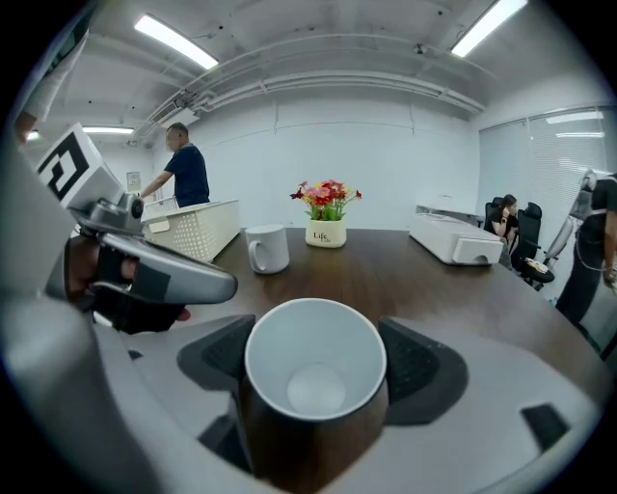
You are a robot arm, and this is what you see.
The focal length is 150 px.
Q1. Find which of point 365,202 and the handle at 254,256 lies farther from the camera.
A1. point 365,202

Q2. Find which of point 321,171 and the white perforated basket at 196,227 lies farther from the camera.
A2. point 321,171

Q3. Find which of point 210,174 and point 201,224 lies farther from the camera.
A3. point 210,174

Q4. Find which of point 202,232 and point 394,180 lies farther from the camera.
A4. point 394,180

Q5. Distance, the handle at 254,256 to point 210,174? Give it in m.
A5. 3.59

